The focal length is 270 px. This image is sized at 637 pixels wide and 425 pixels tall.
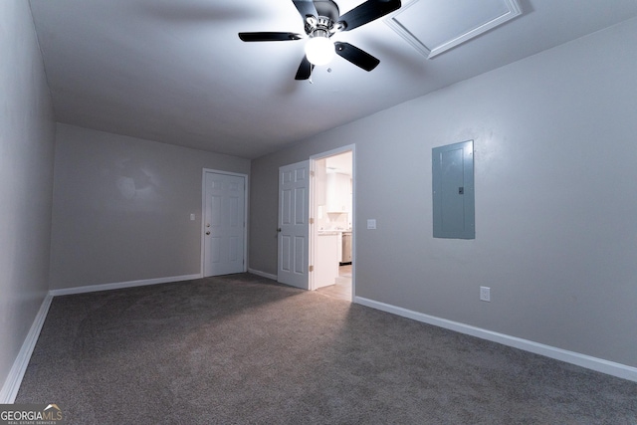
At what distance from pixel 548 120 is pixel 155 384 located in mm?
3660

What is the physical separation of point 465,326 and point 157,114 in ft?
15.0

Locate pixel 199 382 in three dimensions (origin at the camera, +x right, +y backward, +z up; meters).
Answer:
(-0.81, -1.85, -1.16)

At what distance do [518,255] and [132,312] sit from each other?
4242 millimetres

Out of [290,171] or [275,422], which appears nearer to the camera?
[275,422]

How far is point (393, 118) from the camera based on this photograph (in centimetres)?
343

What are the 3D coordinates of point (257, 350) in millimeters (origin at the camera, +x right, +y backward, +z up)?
(-527, -2332, -1191)

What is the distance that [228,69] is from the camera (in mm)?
2633

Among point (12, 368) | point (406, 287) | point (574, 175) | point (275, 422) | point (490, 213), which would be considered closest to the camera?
point (275, 422)

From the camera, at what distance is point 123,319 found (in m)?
3.03

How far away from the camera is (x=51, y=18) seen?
79.1 inches

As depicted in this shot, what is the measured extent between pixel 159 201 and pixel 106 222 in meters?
0.86

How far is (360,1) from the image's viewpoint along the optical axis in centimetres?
185

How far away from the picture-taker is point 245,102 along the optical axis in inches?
131

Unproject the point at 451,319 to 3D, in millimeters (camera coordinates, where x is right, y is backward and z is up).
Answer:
(1399, -2852, -1132)

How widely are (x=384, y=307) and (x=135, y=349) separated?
2644 mm

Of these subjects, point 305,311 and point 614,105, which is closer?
point 614,105

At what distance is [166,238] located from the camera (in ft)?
16.5

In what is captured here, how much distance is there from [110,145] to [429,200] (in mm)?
5020

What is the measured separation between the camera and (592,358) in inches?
81.7

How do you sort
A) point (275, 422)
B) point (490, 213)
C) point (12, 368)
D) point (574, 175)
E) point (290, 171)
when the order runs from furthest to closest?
point (290, 171)
point (490, 213)
point (574, 175)
point (12, 368)
point (275, 422)

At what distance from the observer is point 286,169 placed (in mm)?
5078

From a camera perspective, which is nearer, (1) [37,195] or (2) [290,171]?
(1) [37,195]
